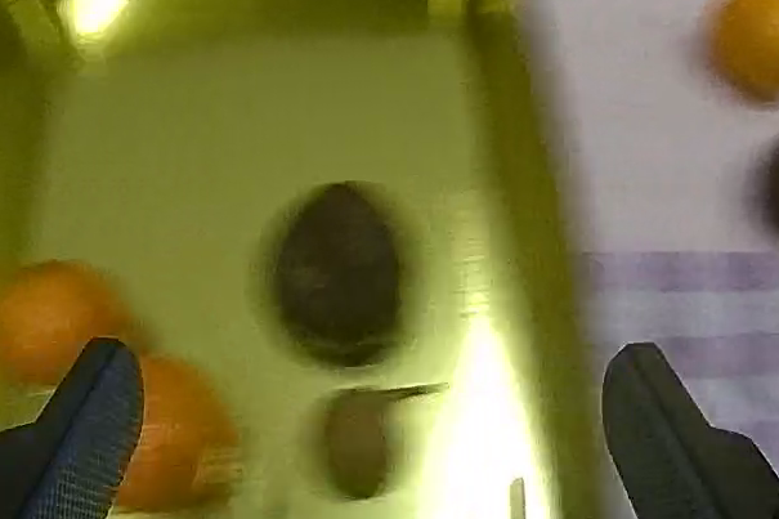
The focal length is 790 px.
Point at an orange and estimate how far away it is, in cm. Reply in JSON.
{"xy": [762, 28], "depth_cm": 22.9}
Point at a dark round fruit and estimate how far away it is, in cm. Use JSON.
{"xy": [340, 255], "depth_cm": 19.3}
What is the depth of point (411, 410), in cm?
19.8
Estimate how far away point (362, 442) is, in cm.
18.7
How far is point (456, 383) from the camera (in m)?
0.20
